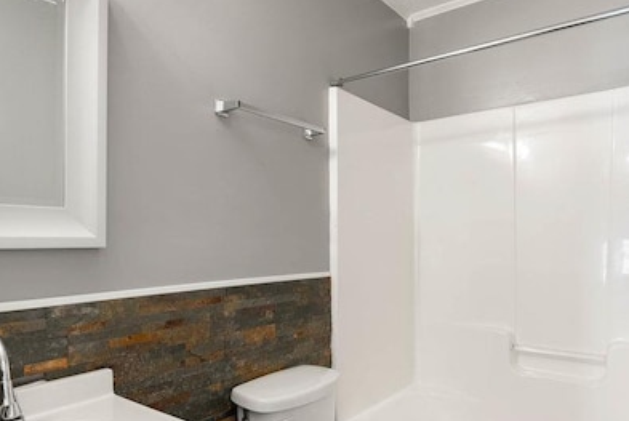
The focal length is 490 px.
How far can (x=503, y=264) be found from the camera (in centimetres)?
248

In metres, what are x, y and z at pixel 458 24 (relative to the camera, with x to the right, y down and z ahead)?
(0.78, -1.01, 2.73)

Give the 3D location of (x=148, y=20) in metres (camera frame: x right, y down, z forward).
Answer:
(-0.49, -0.56, 1.43)

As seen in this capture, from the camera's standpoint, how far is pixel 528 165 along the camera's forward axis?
245 centimetres

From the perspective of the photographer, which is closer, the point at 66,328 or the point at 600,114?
the point at 66,328

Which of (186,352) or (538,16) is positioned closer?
(186,352)

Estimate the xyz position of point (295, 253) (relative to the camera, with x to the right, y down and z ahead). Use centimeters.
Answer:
(-8, 18, 195)

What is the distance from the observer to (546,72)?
2.46 m

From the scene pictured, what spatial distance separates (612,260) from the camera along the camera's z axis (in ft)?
7.26

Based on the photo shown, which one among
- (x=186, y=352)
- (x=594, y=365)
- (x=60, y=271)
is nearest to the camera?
(x=60, y=271)

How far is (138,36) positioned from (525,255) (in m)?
1.99

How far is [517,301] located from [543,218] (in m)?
0.42

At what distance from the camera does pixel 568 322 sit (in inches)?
90.3

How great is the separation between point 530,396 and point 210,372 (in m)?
1.65

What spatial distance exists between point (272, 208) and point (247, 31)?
0.65 meters

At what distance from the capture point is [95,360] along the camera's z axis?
48.3 inches

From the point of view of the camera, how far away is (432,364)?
263cm

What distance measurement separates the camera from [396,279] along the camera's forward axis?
256cm

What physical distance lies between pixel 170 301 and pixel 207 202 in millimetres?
343

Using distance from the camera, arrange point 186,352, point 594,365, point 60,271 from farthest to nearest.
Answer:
point 594,365 > point 186,352 > point 60,271

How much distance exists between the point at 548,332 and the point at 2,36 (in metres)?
2.42

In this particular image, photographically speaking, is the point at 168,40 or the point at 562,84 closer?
the point at 168,40

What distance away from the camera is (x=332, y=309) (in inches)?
83.6
